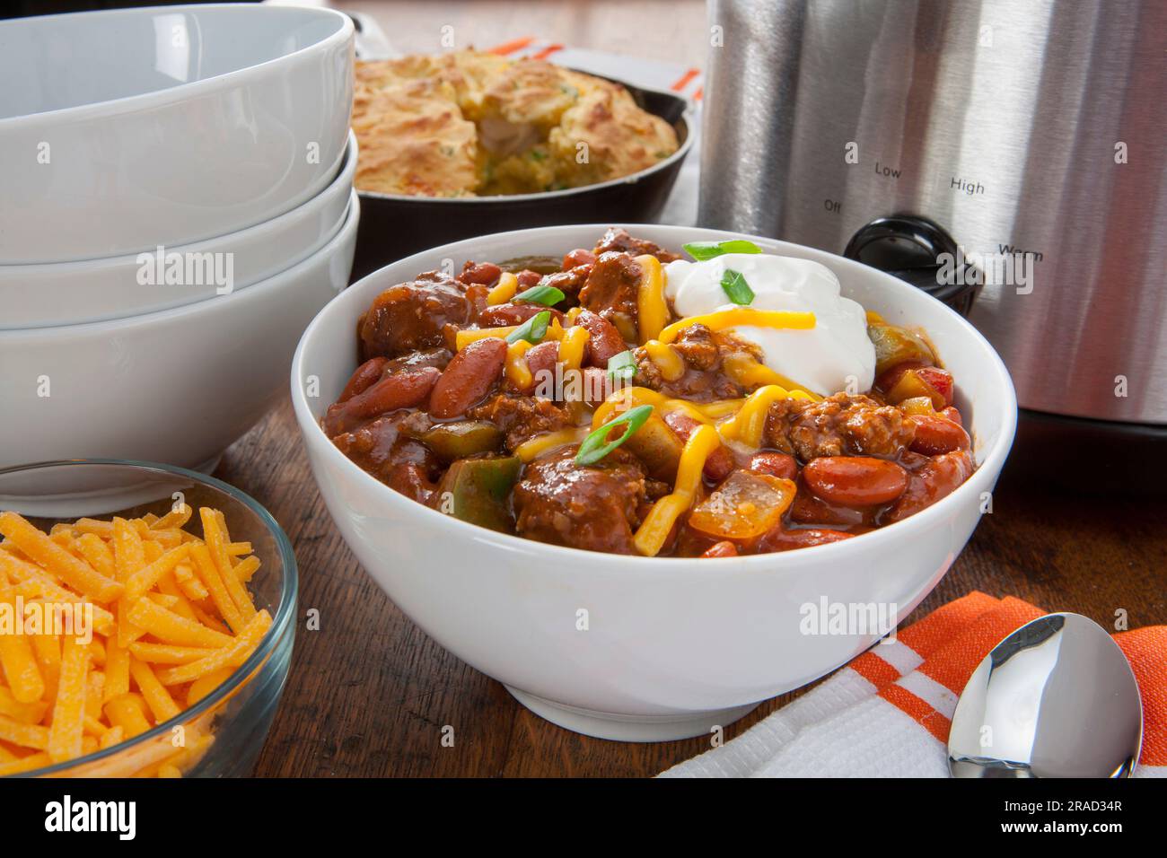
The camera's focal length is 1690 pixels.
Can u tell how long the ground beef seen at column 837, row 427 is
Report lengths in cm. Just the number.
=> 3.2
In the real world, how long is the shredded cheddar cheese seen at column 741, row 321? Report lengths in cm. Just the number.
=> 3.5
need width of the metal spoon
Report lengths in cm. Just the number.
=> 4.1
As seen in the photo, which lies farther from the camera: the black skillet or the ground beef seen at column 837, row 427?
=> black skillet
